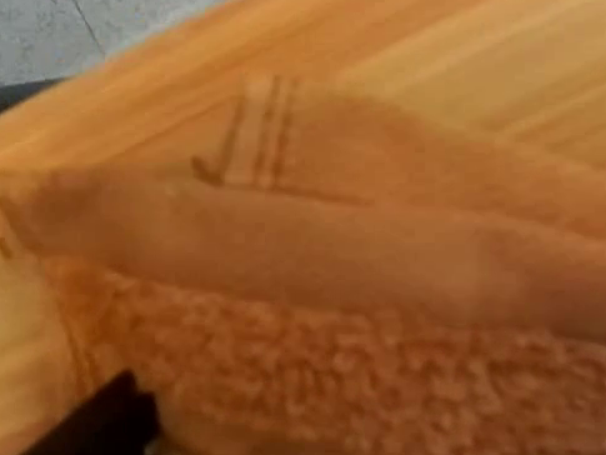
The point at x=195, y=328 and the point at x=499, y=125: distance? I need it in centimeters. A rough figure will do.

Roughly 5 cm.

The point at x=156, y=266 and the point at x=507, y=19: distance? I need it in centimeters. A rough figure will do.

Roughly 6 cm.

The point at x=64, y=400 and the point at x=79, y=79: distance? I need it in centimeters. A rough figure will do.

Roughly 5 cm.

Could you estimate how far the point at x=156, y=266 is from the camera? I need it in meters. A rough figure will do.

Roughly 0.13 m.

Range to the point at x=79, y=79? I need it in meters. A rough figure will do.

Roughly 0.13 m.

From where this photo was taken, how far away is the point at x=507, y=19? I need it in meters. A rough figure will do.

Roughly 0.12 m.

